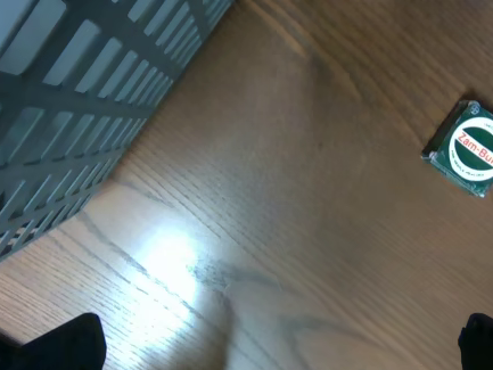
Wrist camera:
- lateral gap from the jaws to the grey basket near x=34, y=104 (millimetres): left 88
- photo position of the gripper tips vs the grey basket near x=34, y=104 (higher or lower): lower
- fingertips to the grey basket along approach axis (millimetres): 65
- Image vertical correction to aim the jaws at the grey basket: up
